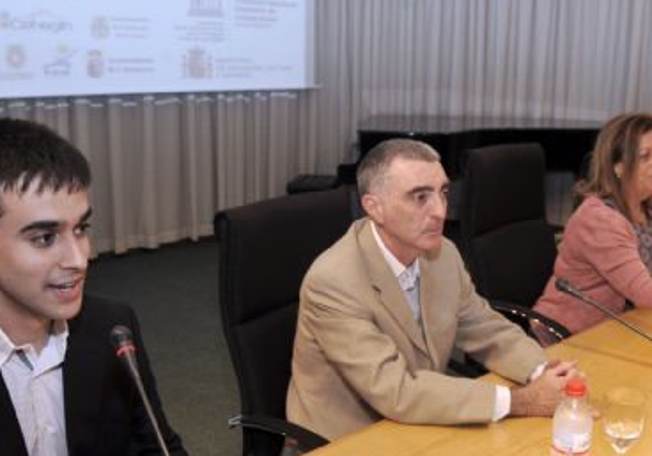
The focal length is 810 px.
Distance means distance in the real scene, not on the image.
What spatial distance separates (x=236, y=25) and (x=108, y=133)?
1.11 meters

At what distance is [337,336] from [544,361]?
52 centimetres

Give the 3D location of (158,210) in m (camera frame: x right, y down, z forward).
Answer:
(-1.14, -0.12, 5.58)

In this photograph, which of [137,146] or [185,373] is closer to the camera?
[185,373]

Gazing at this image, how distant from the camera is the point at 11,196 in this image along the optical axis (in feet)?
4.13

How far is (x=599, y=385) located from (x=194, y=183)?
4.17 m

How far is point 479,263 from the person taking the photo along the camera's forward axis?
2699mm

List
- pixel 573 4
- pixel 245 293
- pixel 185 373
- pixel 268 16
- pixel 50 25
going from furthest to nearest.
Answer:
pixel 573 4 → pixel 268 16 → pixel 50 25 → pixel 185 373 → pixel 245 293

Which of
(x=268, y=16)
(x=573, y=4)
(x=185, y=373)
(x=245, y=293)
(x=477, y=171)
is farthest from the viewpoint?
(x=573, y=4)

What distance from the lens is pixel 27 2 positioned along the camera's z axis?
4508 millimetres

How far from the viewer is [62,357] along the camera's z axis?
1371 millimetres

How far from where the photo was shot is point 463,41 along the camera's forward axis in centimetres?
698

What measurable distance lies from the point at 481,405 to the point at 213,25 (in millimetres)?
4218

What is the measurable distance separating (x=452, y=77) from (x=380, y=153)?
5166 mm

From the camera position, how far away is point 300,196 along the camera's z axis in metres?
2.08

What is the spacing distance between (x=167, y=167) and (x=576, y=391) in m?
4.51

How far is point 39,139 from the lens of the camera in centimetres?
131

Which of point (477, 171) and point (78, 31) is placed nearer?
point (477, 171)

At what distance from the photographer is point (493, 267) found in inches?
108

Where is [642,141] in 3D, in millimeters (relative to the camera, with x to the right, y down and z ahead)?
(1033, -283, 2647)

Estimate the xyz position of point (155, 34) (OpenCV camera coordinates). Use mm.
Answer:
(-1050, -1185, 5077)

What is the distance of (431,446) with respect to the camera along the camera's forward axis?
1531 millimetres

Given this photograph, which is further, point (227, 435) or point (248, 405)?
point (227, 435)
